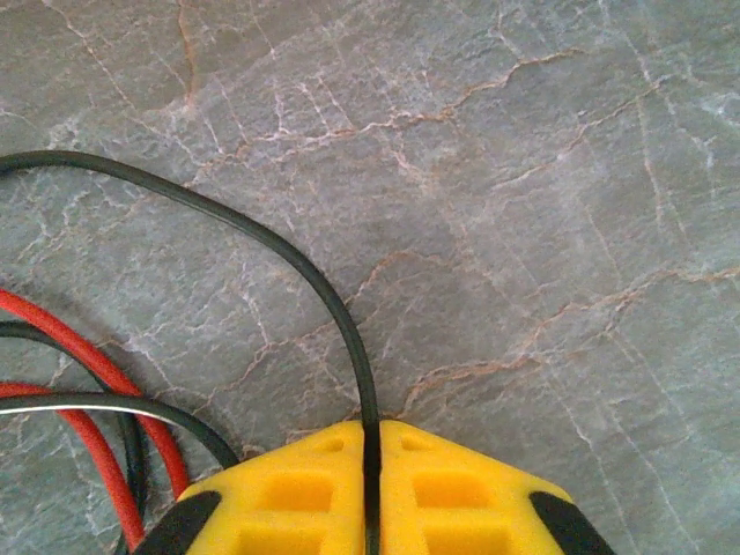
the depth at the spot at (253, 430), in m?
It's about 0.095 meters away.
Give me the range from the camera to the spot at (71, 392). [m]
It's roughly 0.093 meters from the lens.
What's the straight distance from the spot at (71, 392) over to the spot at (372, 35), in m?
My estimate is 0.098 meters.
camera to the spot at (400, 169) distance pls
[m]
Estimated at 0.094 meters.
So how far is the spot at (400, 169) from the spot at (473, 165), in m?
Around 0.015 meters, point to point.
